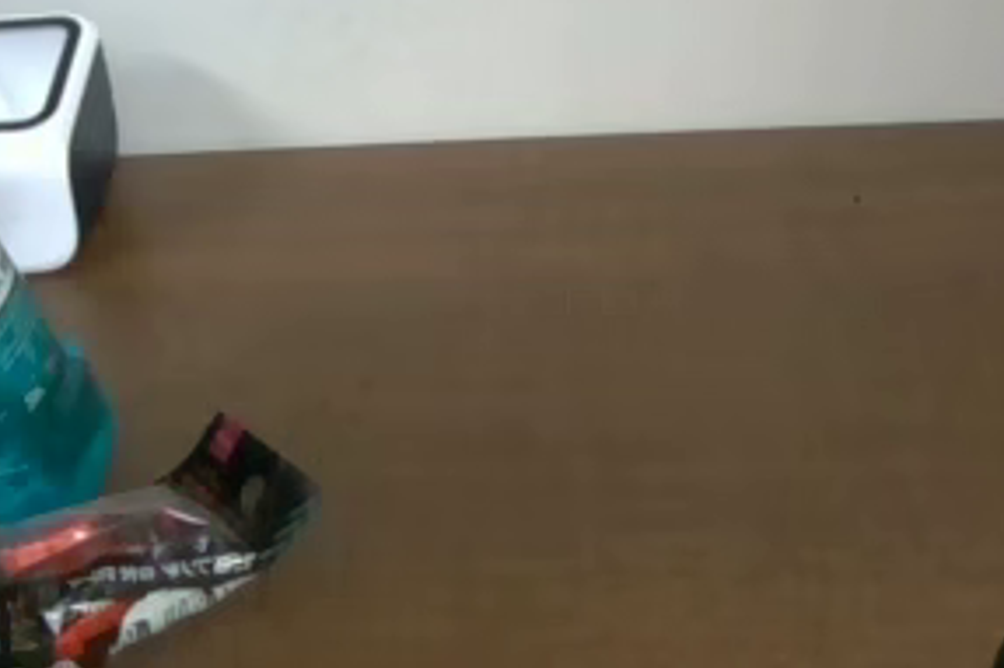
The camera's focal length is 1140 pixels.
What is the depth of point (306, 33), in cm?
60.7
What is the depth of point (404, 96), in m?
0.621
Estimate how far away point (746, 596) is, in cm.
32.4
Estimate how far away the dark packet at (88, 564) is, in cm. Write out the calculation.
Actual span ≈ 4.1 cm
Edges: (65, 513), (126, 646)
Span in pixels = √((126 - 65)² + (646 - 513)²) = 146 px
Distance from the camera = focal length × actual span / span in pixels = 1140 × 4.1 / 146 = 32.0 cm
